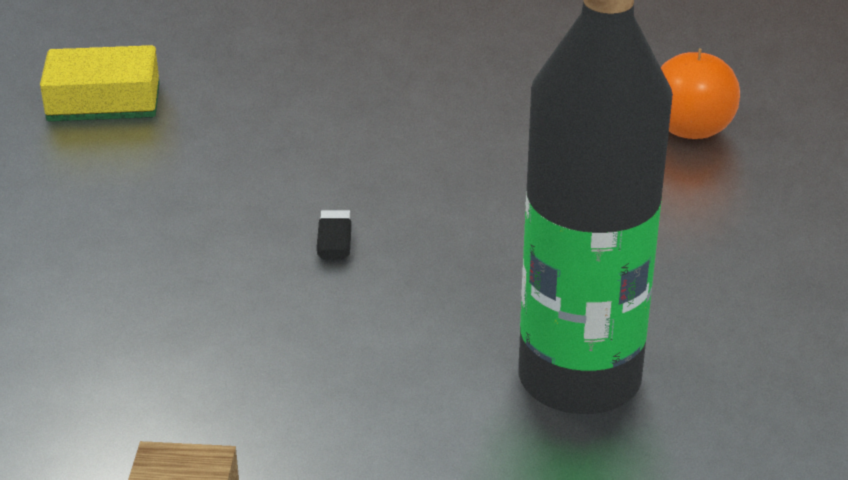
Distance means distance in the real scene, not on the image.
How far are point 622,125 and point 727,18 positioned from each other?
635 mm

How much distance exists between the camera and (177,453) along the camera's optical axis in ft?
3.176

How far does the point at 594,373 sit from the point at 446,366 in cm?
11.7

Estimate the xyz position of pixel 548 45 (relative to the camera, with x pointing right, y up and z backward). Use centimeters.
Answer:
(11.8, 18.5, -149.5)

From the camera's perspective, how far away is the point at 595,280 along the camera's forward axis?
1014 mm

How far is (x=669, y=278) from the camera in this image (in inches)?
47.48

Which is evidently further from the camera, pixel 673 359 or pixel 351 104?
pixel 351 104

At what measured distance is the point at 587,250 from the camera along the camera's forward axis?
1000mm

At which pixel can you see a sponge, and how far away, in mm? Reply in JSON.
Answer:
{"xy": [100, 83], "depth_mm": 1368}

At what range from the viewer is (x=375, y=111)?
140.1 centimetres

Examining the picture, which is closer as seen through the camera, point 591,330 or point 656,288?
point 591,330

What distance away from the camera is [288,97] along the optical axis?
4.658 feet

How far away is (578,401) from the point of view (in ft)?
3.534

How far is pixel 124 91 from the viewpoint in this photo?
1374mm

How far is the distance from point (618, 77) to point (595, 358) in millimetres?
209

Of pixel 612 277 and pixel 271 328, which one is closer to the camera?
pixel 612 277

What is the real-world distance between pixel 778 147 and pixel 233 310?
0.499 meters

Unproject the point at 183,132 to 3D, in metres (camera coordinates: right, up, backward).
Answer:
(-0.210, 0.094, -1.373)
